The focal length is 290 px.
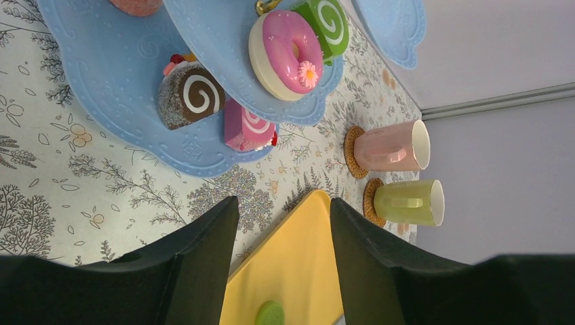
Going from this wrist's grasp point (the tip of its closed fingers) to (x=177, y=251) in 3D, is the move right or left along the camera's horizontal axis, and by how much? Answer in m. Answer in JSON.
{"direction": "left", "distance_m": 0.028}

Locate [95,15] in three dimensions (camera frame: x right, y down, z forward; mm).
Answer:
(-156, -121, 233)

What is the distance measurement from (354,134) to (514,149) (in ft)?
1.612

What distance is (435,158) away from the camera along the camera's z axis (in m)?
0.858

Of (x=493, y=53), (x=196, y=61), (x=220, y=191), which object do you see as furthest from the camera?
(x=493, y=53)

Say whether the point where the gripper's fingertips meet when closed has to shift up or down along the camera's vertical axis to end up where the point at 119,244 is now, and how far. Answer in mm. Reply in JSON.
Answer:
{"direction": "down", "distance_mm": 47}

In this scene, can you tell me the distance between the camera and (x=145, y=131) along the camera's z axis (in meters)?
0.253

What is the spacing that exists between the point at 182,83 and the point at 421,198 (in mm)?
418

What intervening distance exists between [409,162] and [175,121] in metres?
0.348

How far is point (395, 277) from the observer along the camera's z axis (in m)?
0.061

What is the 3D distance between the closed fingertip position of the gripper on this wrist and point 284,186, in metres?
0.248

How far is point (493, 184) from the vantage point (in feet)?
2.424

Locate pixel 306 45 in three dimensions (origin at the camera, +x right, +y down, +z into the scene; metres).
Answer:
(0.013, -0.094, 0.226)

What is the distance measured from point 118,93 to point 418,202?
451 millimetres

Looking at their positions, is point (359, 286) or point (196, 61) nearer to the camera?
point (359, 286)

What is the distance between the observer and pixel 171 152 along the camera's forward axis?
26.6cm

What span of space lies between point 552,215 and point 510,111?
0.285 m

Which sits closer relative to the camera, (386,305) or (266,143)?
(386,305)

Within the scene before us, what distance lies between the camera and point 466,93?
790 mm

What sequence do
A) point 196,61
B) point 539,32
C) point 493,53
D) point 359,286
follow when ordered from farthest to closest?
point 493,53
point 539,32
point 196,61
point 359,286

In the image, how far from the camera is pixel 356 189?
0.543m

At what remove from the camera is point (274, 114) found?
0.223 metres

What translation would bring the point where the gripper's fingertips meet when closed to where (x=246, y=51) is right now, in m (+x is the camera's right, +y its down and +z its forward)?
(-0.030, -0.106, 0.072)

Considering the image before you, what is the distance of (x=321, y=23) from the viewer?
245mm

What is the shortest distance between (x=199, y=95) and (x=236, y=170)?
0.344 ft

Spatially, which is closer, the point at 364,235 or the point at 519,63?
the point at 364,235

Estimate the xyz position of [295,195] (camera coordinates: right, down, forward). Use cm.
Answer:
(0.9, 4.2, 41.4)
